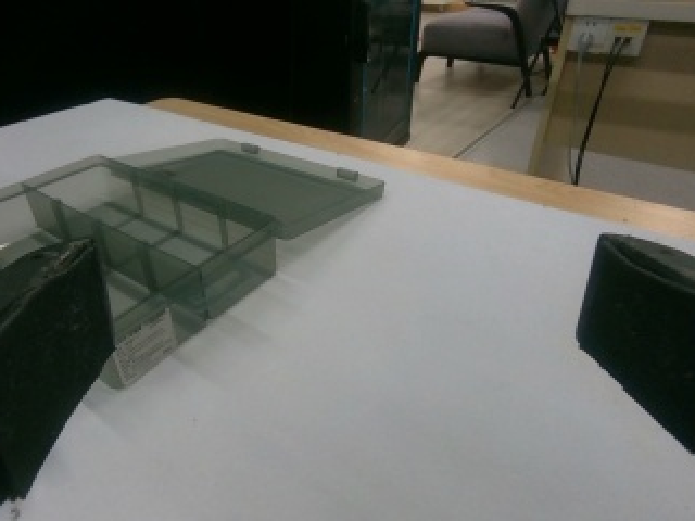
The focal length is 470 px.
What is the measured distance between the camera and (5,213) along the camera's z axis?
0.32 m

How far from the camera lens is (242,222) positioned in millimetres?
309

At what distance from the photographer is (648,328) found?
74 mm

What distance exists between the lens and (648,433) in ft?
0.69

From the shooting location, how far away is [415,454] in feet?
0.66

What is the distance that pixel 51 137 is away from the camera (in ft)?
1.81

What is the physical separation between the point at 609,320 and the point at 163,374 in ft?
0.70

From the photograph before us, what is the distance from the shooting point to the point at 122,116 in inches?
24.57

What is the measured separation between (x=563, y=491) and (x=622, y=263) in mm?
149

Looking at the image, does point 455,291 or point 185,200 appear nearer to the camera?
point 455,291

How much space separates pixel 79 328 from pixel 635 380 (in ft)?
0.29

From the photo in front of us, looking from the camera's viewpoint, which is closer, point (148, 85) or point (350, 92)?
point (148, 85)

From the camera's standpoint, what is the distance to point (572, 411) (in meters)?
0.22

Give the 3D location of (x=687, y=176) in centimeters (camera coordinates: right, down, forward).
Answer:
(87.8, -21.8, 129.3)

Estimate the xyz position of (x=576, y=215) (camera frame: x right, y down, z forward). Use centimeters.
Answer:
(17.6, -3.5, 37.8)

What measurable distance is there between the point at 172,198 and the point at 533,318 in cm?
25.7

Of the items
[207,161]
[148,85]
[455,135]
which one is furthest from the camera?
[455,135]
